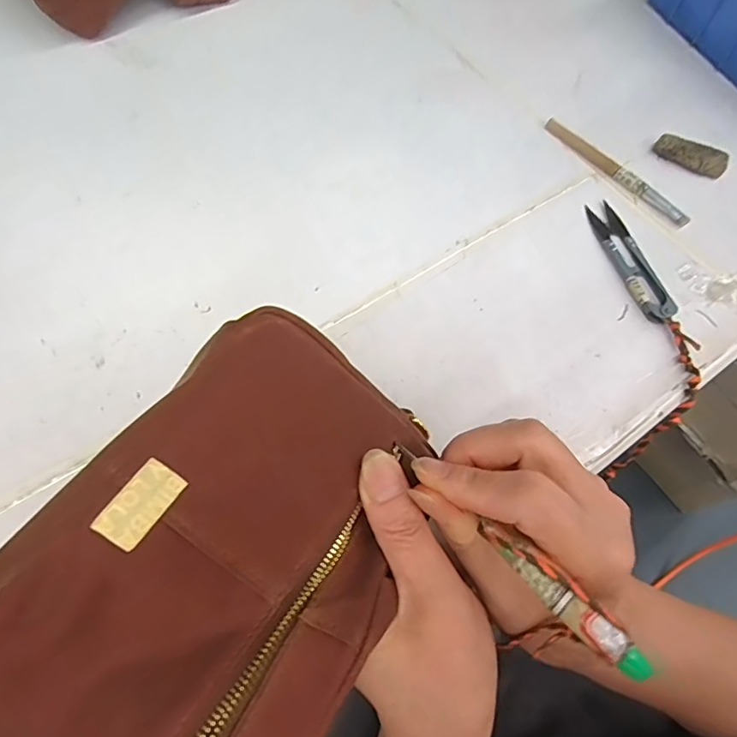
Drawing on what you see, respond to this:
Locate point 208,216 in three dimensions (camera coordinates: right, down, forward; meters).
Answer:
(-0.108, -0.103, 0.350)

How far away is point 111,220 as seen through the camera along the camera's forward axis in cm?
34.4

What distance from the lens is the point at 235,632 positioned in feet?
0.57

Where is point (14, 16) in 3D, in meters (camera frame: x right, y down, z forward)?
(-0.298, -0.296, 0.437)

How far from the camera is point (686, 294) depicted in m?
0.34

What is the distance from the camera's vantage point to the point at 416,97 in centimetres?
41.6

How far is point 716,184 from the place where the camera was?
385 millimetres

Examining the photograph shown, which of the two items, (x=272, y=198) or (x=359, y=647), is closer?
(x=359, y=647)

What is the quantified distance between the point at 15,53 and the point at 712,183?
559mm

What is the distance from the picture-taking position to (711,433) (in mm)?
825

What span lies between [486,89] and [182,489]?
0.40 meters

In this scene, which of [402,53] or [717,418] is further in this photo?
[717,418]

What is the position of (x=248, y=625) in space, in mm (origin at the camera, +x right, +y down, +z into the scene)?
(-40, 87, 176)

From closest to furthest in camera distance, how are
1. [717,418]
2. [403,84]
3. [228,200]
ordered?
[228,200], [403,84], [717,418]

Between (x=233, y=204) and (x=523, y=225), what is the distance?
20.1cm

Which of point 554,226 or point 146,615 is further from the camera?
point 554,226

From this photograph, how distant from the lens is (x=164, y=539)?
6.71 inches

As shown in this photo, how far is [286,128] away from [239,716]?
371mm

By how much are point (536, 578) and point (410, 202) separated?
267mm

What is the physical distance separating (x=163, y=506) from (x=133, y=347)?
161 mm

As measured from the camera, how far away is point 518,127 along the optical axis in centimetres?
40.9

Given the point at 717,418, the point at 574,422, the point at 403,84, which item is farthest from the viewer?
the point at 717,418

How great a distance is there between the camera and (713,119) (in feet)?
1.40
